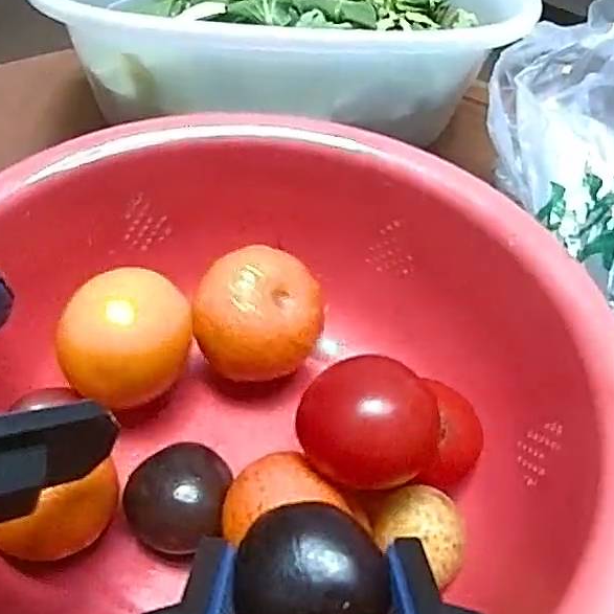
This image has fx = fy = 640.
What horizontal direction, left or right, takes the large orange located at (255,299) to the red plastic colander bowl located at (436,276) in this picture?
Answer: Right.
Check this for me: is the large orange located at (255,299) wider than 50mm?
Answer: No.
Moving the large orange located at (255,299) toward the tan round fruit located at (412,512): is that a move to the left or to the right in this view?
Answer: Right.
In the photo, compared with the red plastic colander bowl located at (436,276), is the tan round fruit located at (412,512) down or up?
Answer: Down.
vertically in the picture, does the tan round fruit located at (412,512) go down or up to reach the large orange located at (255,299)?
Answer: Up.
